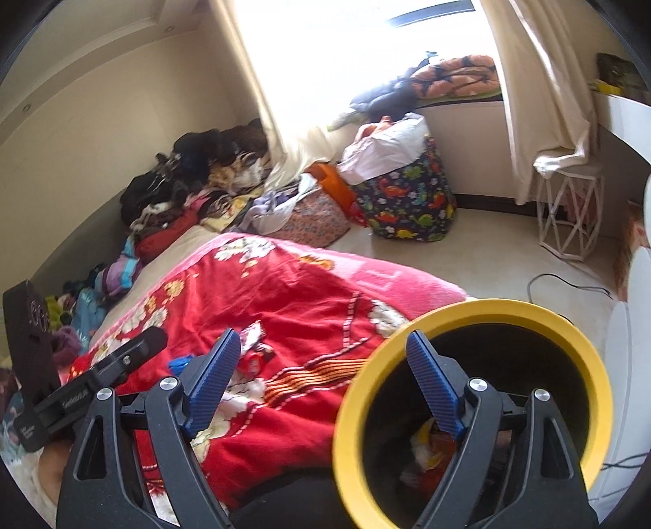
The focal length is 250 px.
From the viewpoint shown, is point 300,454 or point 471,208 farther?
point 471,208

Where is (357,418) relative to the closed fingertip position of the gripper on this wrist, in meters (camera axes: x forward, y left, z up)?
(0.058, -0.027, -0.094)

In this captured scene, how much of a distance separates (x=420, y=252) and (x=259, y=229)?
3.091 feet

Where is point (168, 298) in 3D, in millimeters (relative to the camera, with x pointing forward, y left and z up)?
(602, 439, -84)

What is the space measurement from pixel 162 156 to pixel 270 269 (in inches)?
83.42

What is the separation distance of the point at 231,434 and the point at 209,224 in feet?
5.28

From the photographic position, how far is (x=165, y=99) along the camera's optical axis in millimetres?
1704

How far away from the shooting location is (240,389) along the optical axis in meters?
0.28

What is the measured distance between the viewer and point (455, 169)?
1182 mm

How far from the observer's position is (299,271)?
0.43 meters

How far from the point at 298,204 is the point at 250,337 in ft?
3.96

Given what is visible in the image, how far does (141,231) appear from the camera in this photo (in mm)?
1326

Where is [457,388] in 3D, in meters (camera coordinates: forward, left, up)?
(0.076, -0.050, -0.045)

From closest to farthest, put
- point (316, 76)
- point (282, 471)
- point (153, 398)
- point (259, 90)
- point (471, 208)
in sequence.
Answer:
point (153, 398) < point (282, 471) < point (471, 208) < point (259, 90) < point (316, 76)

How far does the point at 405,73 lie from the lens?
3.421 ft

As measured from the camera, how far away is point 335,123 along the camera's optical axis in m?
1.54

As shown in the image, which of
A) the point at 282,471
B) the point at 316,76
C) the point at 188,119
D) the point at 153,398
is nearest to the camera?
the point at 153,398

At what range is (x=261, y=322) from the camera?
1.254 ft

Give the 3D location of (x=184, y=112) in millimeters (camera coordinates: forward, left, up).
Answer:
(1876, 1418, 1587)

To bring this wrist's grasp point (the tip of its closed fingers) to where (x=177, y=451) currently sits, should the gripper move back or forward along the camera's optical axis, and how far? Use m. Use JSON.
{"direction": "back", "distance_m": 0.085}

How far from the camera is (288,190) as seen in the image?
1.53m

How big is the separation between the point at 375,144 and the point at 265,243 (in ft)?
2.33

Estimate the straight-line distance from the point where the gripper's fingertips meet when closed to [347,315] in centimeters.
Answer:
20.4

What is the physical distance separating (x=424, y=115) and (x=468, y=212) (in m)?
0.61

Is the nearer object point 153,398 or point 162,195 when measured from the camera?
point 153,398

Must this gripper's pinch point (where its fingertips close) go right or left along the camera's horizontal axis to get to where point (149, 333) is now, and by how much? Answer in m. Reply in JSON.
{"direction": "left", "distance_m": 0.122}

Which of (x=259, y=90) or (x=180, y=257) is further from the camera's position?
(x=259, y=90)
